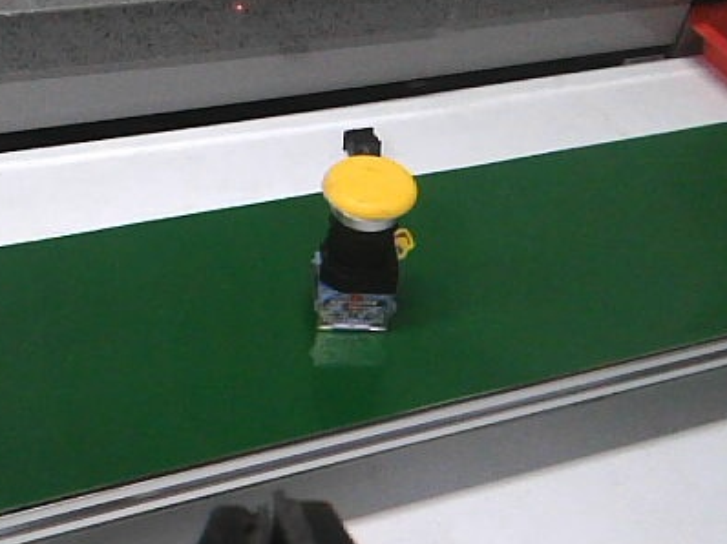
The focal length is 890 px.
How wide is the yellow button from the gripper's point of view? No need to be exact.
About 37 millimetres.
